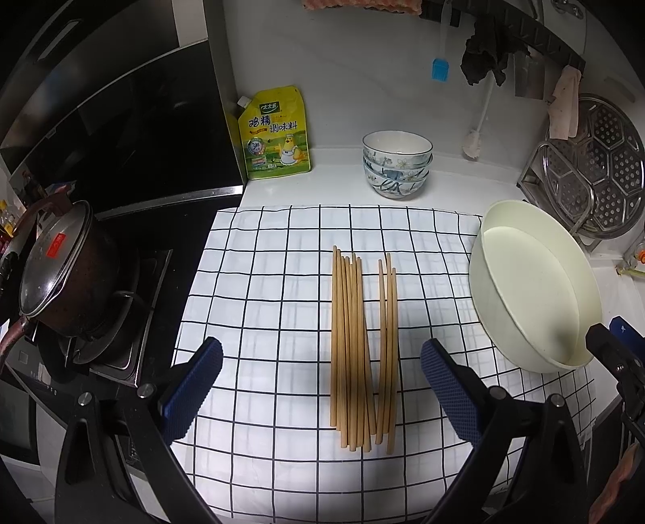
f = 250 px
Taking depth into account, the surface at (x=125, y=167) and the surface at (x=181, y=123) are 17.9 cm apart.
The surface at (x=125, y=167) is at a depth of 35.1 cm.
The range from the camera to the surface at (x=181, y=123) is 30.5 cm.
The 3D distance between the surface at (x=299, y=337) and the surface at (x=334, y=323) comes to 4.6 cm.
